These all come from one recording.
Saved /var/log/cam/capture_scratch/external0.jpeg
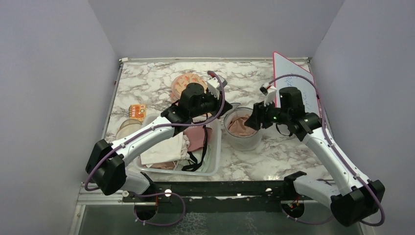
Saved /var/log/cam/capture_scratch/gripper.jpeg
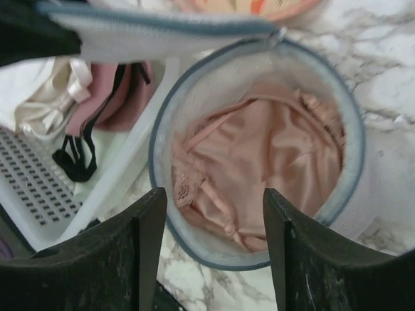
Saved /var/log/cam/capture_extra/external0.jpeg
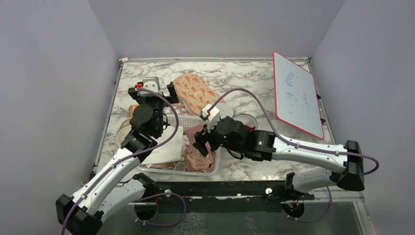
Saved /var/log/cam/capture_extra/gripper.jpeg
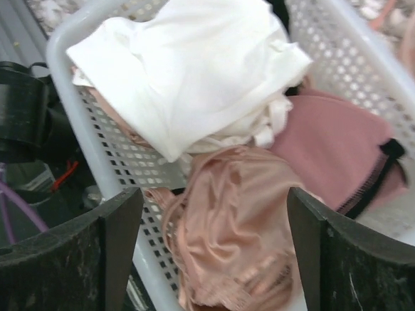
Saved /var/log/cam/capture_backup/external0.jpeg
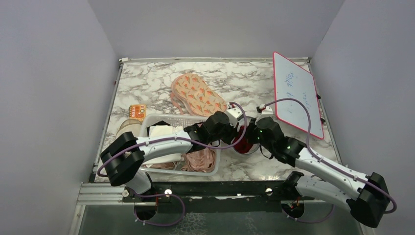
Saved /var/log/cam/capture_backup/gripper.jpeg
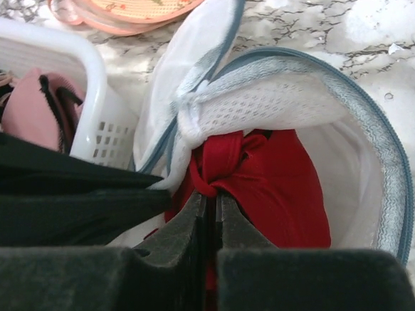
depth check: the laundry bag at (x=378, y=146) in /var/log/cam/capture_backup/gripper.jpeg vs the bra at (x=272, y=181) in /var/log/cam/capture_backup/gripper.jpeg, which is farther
the bra
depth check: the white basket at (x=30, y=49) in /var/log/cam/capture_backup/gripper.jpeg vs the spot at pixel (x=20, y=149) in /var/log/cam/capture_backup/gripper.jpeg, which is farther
the white basket at (x=30, y=49) in /var/log/cam/capture_backup/gripper.jpeg
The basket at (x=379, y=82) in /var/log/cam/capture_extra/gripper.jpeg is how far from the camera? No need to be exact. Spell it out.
twenty-four centimetres
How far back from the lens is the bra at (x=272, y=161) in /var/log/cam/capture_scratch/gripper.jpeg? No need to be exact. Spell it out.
twenty-four centimetres
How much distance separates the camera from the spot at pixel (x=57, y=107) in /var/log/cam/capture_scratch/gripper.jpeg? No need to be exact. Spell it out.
thirty-eight centimetres
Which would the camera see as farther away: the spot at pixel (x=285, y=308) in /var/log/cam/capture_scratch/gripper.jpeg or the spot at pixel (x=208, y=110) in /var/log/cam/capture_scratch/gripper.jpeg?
the spot at pixel (x=208, y=110) in /var/log/cam/capture_scratch/gripper.jpeg
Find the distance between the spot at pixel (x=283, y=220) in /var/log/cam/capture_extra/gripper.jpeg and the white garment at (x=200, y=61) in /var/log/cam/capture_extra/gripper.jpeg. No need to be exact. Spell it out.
sixteen centimetres
